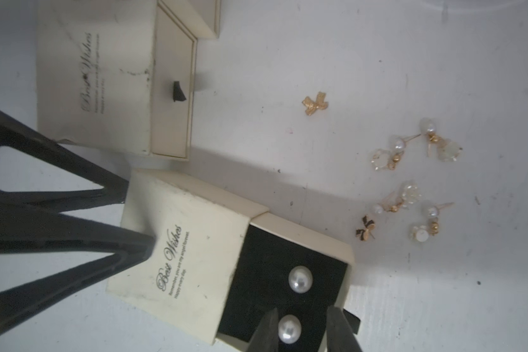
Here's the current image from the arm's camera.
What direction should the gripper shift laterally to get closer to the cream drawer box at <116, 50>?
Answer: left
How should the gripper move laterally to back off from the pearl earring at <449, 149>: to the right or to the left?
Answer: left
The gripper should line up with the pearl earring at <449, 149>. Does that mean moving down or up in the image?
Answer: up
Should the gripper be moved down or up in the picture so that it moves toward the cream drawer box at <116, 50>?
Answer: up
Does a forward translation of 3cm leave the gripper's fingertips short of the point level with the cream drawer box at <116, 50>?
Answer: yes
